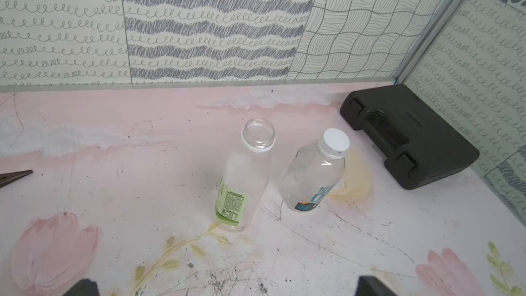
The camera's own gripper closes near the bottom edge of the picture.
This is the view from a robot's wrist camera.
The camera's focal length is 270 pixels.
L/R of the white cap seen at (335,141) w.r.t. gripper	Right
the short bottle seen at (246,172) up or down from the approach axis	Down
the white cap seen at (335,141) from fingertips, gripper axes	Right 15.1 centimetres, down 8.6 centimetres, forward 27.4 centimetres
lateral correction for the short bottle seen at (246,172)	Right 2.4 centimetres
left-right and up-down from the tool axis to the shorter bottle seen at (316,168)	Right 13.4 centimetres, down 13.2 centimetres
